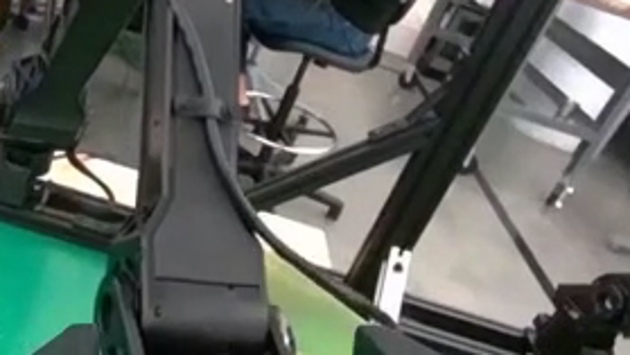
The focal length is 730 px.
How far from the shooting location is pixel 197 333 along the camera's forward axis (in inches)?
11.83

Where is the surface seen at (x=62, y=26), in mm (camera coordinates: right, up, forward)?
(-191, 116, 538)

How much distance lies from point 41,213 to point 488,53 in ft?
1.381

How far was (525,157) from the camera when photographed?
4344mm

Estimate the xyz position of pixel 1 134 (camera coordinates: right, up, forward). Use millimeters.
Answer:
(-281, 40, 624)

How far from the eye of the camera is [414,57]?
457.5 centimetres

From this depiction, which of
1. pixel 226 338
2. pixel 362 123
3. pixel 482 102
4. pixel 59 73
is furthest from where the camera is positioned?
pixel 362 123

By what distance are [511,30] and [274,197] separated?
0.778ft

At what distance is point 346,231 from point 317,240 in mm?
1848

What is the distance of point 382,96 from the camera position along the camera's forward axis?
416.2 cm

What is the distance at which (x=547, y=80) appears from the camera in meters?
4.074

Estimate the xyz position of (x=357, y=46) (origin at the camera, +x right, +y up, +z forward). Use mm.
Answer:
(119, 401, 2372)

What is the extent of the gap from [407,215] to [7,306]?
0.366 m

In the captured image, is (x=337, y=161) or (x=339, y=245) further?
(x=339, y=245)

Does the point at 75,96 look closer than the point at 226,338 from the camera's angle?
No

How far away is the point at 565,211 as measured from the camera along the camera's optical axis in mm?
3875

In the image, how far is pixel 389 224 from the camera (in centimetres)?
70.8

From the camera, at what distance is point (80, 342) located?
93 millimetres

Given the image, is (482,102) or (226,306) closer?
(226,306)

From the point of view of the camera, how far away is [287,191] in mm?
681

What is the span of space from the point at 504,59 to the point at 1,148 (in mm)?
443

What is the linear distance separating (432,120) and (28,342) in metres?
0.386

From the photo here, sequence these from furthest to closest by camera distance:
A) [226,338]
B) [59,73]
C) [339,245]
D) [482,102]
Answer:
1. [339,245]
2. [482,102]
3. [59,73]
4. [226,338]
